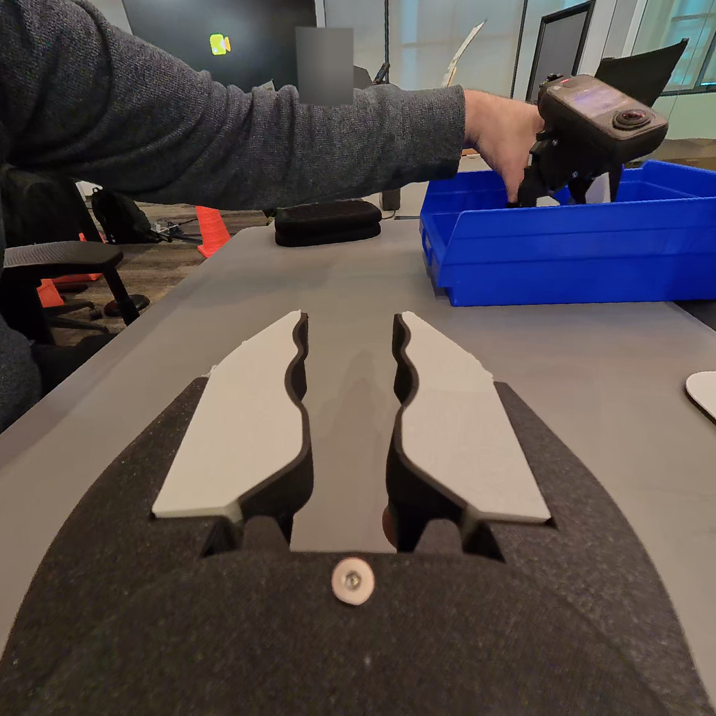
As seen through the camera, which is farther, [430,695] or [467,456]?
[467,456]

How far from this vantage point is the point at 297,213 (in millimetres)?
590

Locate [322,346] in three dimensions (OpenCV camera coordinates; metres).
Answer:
(-0.035, -0.012, 0.324)

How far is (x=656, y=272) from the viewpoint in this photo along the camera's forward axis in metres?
0.33

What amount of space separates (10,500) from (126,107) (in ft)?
1.02

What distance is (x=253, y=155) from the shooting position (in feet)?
1.14

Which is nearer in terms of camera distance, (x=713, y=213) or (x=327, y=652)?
(x=327, y=652)

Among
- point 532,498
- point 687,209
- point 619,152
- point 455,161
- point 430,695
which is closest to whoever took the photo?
point 430,695

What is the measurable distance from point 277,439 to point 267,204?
0.39 m

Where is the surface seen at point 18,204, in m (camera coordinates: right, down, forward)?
(-1.373, -0.620, 1.331)

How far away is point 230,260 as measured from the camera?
527 millimetres

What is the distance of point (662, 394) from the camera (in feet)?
0.83

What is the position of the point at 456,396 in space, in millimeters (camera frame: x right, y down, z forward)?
(25, 9, 88)

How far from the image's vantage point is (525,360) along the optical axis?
0.29 metres

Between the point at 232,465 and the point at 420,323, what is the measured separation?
7.4 cm

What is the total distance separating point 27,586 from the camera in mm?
169

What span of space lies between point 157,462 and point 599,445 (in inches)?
9.67

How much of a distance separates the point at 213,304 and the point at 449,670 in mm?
420

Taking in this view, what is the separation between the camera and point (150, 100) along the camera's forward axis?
0.29 metres

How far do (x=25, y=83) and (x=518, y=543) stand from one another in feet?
1.31

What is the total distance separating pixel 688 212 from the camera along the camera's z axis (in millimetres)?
291

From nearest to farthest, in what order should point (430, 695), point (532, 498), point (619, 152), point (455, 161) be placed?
point (430, 695) < point (532, 498) < point (619, 152) < point (455, 161)

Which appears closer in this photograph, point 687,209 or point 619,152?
point 619,152
